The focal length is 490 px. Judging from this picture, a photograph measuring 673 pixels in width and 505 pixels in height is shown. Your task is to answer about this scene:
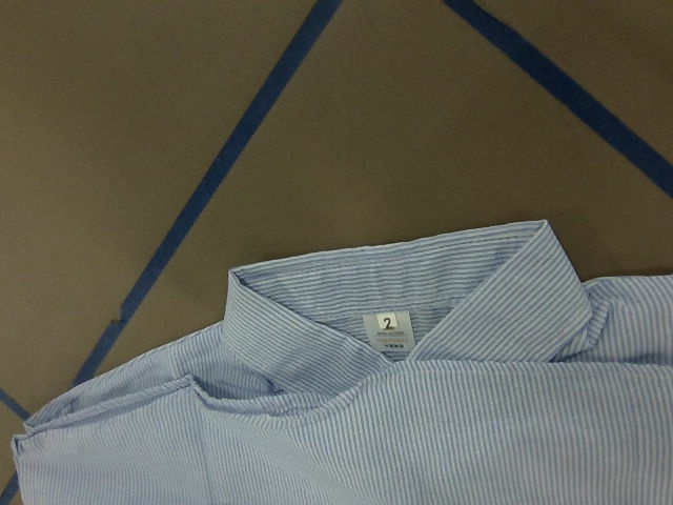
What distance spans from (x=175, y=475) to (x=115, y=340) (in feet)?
0.318

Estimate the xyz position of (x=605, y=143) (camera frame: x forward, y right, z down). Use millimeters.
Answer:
(212, 117, -47)

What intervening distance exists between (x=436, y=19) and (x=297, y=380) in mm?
199

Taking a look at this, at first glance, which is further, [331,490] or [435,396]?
[331,490]

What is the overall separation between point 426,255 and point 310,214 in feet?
0.212

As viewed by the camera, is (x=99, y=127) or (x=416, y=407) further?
(x=99, y=127)

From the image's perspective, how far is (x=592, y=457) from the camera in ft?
0.761

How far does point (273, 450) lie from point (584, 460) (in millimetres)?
162

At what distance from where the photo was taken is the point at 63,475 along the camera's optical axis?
0.351 m

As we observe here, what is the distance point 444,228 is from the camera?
0.791 feet

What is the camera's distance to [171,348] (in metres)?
0.291

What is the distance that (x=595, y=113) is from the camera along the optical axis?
210mm

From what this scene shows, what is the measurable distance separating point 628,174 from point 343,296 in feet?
0.474

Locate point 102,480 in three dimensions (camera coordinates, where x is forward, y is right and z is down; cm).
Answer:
(33.9, -16.5, 16.0)

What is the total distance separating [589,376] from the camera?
0.737 feet

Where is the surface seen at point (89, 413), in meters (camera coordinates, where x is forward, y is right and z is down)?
(0.323, -0.165, 0.108)

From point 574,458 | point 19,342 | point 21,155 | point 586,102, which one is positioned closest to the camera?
point 586,102

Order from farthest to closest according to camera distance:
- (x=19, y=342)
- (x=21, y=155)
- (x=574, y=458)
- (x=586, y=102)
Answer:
(x=19, y=342)
(x=21, y=155)
(x=574, y=458)
(x=586, y=102)

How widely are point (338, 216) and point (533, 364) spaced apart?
0.392 feet

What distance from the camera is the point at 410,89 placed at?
228mm

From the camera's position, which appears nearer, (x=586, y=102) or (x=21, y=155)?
(x=586, y=102)

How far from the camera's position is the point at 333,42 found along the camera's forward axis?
23.1 cm

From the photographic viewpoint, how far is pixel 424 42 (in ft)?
0.725
